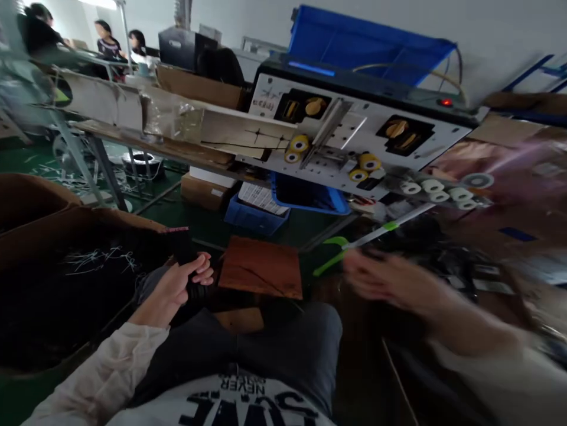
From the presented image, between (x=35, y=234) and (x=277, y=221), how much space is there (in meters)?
1.20

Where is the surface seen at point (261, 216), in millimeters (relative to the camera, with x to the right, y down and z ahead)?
(-155, 27, 1263)

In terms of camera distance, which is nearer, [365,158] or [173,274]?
[173,274]

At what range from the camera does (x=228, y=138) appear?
446mm

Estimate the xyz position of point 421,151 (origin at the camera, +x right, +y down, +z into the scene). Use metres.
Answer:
(0.287, -0.176, 0.476)

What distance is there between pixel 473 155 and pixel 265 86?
264.2 centimetres

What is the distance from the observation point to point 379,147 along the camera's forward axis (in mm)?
474

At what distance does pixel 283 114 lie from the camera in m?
0.42

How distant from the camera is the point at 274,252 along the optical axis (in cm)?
66.8

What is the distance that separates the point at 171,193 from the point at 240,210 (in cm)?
65.7

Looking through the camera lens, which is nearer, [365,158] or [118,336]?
[118,336]

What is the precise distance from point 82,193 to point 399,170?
185.2 cm

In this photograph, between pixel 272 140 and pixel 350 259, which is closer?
pixel 350 259

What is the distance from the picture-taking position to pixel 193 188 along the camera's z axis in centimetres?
117.5

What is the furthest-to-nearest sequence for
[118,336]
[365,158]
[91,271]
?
[91,271]
[365,158]
[118,336]

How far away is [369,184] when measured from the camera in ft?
1.83

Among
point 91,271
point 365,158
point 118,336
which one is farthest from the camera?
point 91,271

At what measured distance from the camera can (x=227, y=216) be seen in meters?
1.29

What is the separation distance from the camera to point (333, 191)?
635 millimetres

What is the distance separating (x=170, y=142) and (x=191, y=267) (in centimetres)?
54.8

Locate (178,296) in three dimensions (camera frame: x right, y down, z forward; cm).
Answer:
(-17.5, 18.7, 27.9)

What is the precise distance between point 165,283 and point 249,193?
908 mm

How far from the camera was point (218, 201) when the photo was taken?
126.6cm
